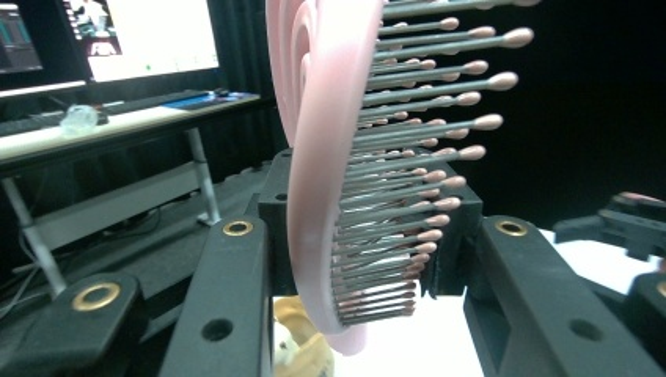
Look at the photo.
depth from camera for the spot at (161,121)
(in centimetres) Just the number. 110.6
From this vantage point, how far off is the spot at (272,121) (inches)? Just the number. 100.1
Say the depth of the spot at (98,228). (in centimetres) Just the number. 152.6
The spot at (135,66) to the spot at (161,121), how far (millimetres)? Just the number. 572
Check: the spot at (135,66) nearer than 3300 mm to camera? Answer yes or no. yes
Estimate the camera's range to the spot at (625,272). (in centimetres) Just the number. 43.4
